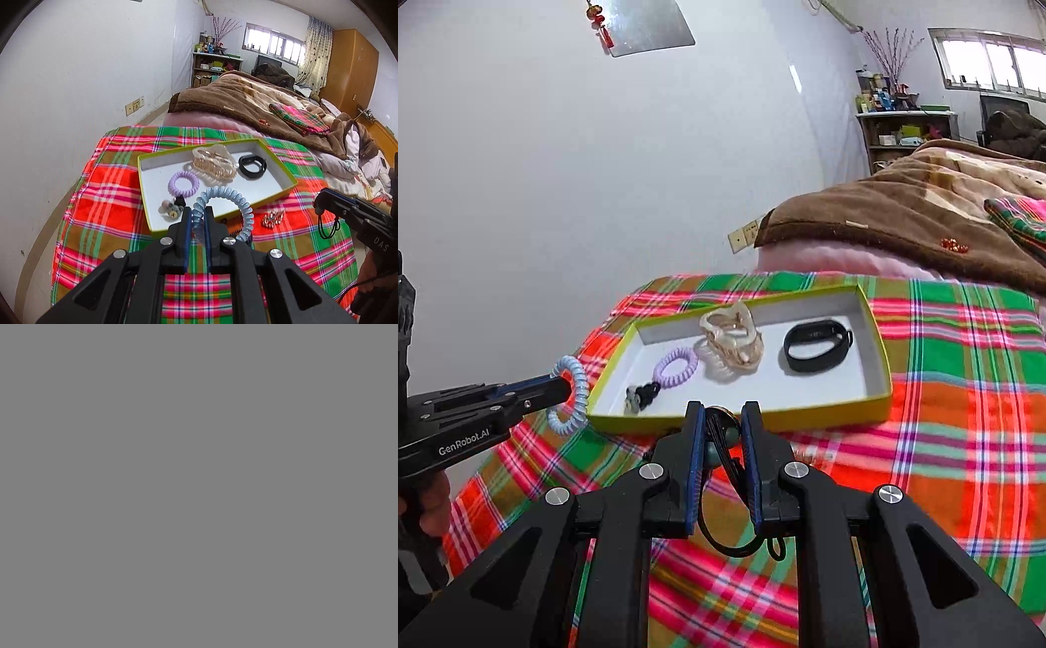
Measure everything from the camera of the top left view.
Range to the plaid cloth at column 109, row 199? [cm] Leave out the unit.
22.3
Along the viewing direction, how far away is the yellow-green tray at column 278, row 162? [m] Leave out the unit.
0.300
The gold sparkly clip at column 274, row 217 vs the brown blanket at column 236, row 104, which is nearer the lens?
gold sparkly clip
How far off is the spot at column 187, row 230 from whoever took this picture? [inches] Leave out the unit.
3.6
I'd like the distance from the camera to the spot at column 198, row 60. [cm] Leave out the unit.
190.2
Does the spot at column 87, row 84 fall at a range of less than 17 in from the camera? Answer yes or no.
No.
